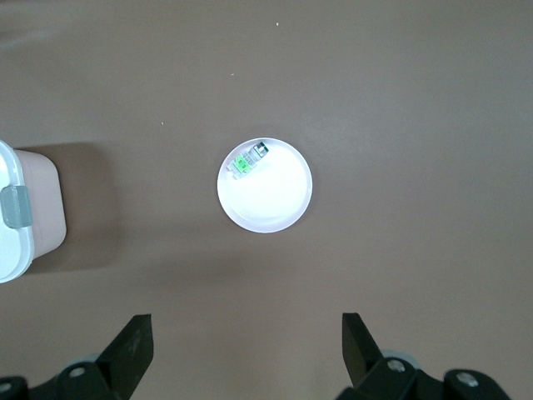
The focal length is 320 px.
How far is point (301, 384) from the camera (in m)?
0.683
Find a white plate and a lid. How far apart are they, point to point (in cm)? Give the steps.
White plate: pixel (267, 200), depth ~ 64.4 cm
Lid: pixel (17, 249), depth ~ 50.6 cm
Difference across the image ~ 40.4 cm
Depth difference = 64.4 - 50.6 = 13.8 cm
Distance = sqrt(difference across the image**2 + depth difference**2) = sqrt(40.4**2 + 13.8**2) = 42.7 cm
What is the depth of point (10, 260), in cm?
50.8
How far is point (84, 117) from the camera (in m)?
0.639
